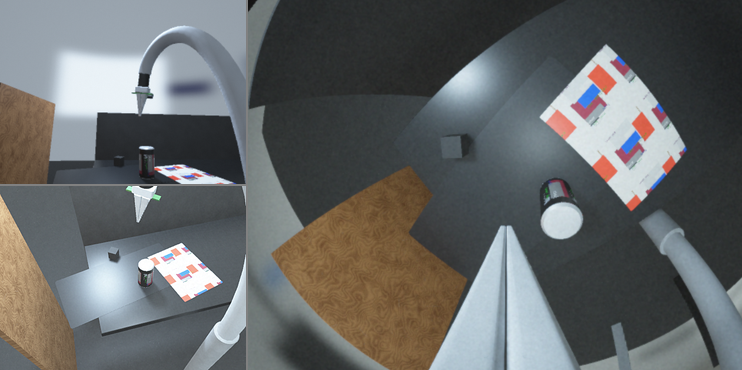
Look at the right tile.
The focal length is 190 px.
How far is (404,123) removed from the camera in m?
1.388

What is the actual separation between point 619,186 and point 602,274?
1689 mm

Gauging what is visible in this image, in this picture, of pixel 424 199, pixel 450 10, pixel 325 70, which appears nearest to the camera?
pixel 325 70

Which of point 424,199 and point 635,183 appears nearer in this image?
point 635,183

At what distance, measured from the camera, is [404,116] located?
1368 millimetres

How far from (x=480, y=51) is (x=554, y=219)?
0.747 m

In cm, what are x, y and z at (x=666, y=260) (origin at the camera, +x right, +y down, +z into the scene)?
(182.2, 79.1, 136.1)

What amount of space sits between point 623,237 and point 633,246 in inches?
7.10

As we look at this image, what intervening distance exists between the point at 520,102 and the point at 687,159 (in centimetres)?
41.7

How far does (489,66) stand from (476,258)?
0.463 meters

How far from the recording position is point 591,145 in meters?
0.338

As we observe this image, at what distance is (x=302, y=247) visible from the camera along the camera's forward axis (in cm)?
29.4

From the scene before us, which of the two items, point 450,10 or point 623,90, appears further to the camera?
point 450,10

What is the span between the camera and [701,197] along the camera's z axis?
1.065 meters

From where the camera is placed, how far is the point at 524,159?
37.6 centimetres

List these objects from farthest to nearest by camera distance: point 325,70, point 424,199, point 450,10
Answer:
point 424,199 > point 450,10 > point 325,70

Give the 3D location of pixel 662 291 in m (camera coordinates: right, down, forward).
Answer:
(2.118, 1.343, 1.514)

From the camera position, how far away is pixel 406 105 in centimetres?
133.0

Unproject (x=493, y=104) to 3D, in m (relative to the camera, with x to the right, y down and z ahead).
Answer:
(-0.003, -0.155, 0.349)

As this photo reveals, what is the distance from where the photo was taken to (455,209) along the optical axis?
44.9 centimetres

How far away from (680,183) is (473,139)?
503 millimetres

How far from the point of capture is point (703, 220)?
1.118 meters
